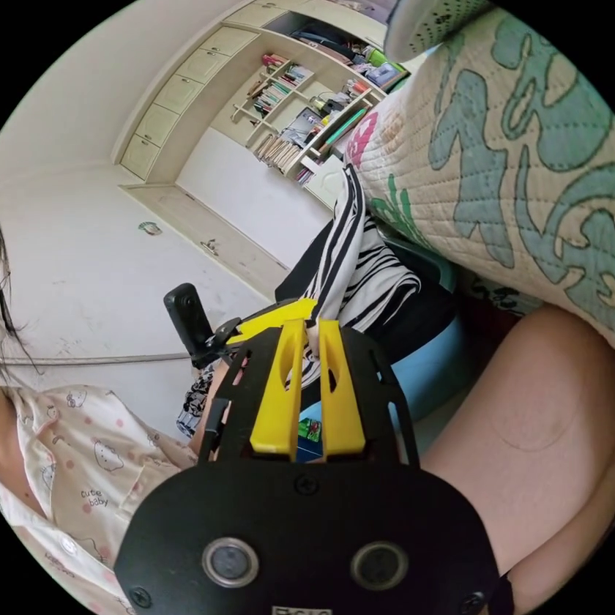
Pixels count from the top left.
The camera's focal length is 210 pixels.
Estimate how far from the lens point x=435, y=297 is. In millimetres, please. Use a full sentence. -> Looking through the camera, point x=435, y=297 is about 611 mm away.
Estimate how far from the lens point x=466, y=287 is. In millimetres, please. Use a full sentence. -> Looking through the camera, point x=466, y=287 is about 845 mm away.
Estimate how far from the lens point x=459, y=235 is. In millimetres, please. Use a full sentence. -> Looking through the camera, point x=459, y=235 is about 380 mm away.
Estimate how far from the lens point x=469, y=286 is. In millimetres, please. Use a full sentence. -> Looking through the camera, point x=469, y=286 is about 817 mm away.
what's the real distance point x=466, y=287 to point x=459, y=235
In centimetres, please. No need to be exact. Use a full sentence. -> Point x=459, y=235 lies at a distance from point x=466, y=287 of about 64 cm.
